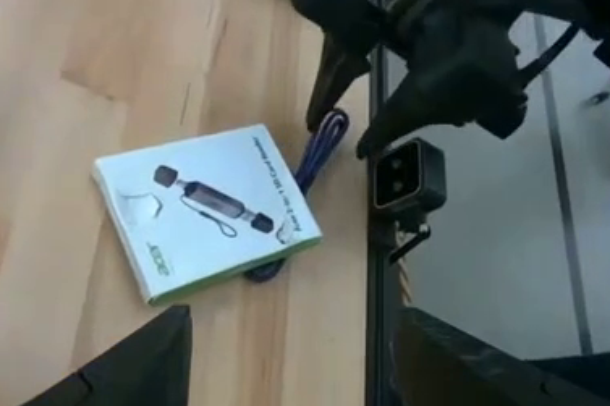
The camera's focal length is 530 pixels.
<question>What lateral offset do the fingertips have to make up to be aligned with the point at column 207, row 207 in mm? Reply in plain English.</question>
<answer>For the point at column 207, row 207: 34 mm to the left.</answer>
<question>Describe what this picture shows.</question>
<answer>A small white and green Acer card reader box lies on a wooden surface beside a bundled dark cable, with black robot grippers and a small camera around it.</answer>
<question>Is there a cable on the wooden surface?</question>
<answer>Yes, a dark cable is lying there.</answer>
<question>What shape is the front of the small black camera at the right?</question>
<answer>Square with rounded corners</answer>
<question>Would the hand remain short of the point at column 207, row 207 following a 400 mm forward move along its axis?</question>
<answer>No</answer>
